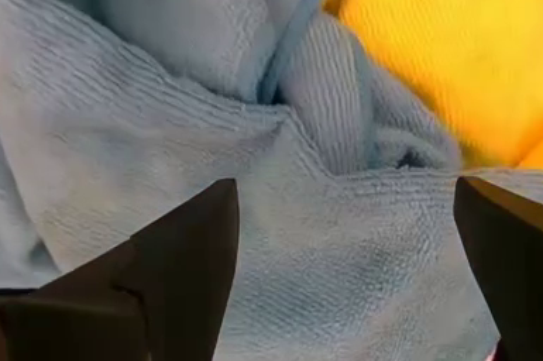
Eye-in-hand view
Shift needed to aim at the crumpled teal towel seen at (172,119), excluding any forward motion? No need to be exact. 47 millimetres to the left; 12 millimetres up
In tool terms, how much left/right and up/down until the tool tip points at the yellow towel seen at (483,20)? No need to be exact. 58 millimetres to the right; 33 millimetres up
Given the gripper's current pointing direction, how far ahead of the fingertips is the yellow towel seen at (483,20)? No need to be exact. about 81 millimetres
